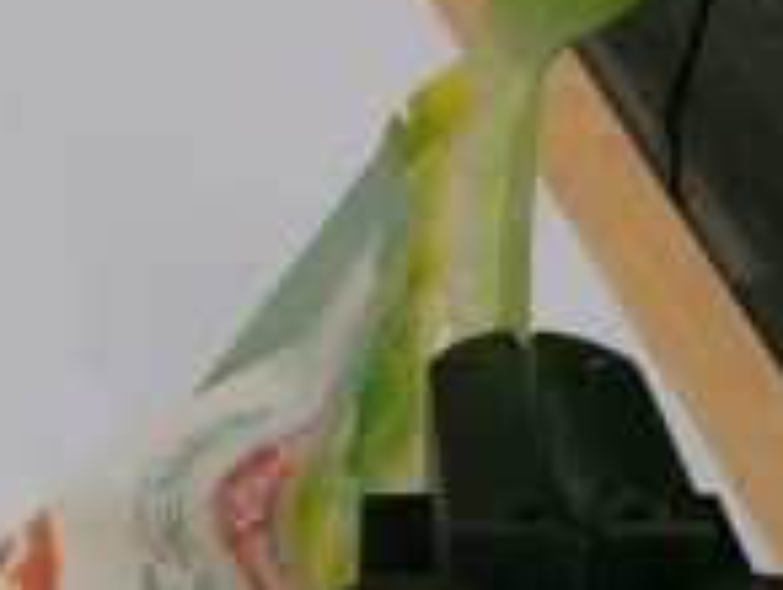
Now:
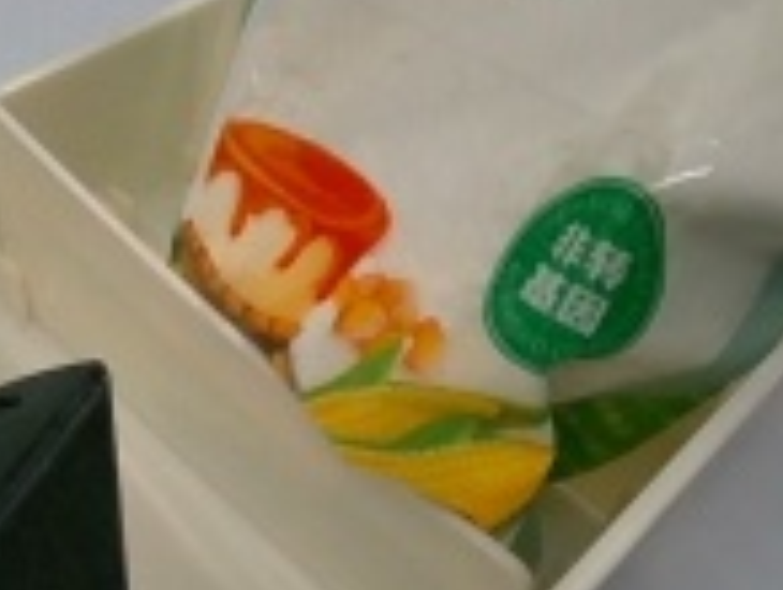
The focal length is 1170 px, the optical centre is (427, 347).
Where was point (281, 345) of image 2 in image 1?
out of view
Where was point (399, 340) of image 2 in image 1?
out of view
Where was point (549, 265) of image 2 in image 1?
out of view
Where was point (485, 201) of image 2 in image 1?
out of view
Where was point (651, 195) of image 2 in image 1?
out of view
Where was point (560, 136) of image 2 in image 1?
out of view
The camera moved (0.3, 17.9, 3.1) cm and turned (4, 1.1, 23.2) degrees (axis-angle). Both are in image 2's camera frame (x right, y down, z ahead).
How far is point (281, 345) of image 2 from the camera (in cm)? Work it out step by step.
Same point in image 1: out of view, so can't triangulate
Estimated depth ≈ 16.6 cm
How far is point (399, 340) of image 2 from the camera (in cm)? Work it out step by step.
Same point in image 1: out of view, so can't triangulate
Estimated depth ≈ 15.2 cm
